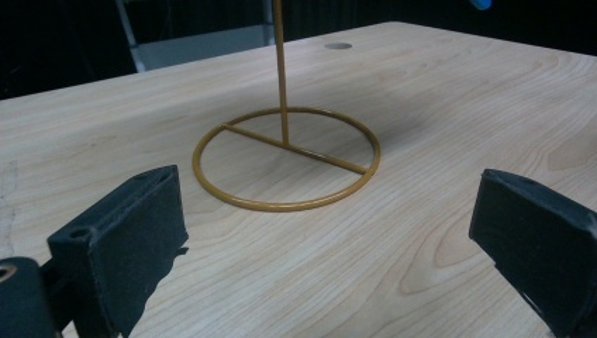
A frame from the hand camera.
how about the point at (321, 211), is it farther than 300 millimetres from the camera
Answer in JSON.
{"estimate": false}
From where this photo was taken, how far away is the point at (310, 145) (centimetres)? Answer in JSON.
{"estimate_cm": 27.4}
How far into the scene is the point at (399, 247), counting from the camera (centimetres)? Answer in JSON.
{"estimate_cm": 17.9}
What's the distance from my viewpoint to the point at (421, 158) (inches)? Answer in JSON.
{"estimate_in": 10.0}
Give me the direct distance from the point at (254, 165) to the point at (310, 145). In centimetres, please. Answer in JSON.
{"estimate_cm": 5.5}
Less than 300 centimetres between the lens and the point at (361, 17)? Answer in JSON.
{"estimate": true}
